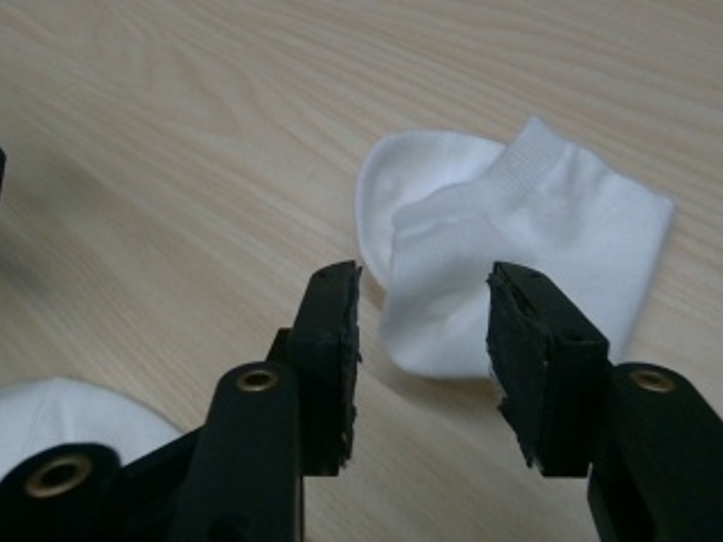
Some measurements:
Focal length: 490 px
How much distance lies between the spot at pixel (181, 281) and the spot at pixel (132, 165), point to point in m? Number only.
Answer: 0.064
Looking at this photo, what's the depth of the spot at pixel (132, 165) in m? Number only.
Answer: 0.208
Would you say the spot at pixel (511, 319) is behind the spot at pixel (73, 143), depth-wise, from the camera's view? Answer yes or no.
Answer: no
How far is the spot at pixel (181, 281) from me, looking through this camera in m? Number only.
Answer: 0.178
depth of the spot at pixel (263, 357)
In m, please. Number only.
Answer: 0.161
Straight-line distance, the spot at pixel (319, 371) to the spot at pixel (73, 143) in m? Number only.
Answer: 0.199
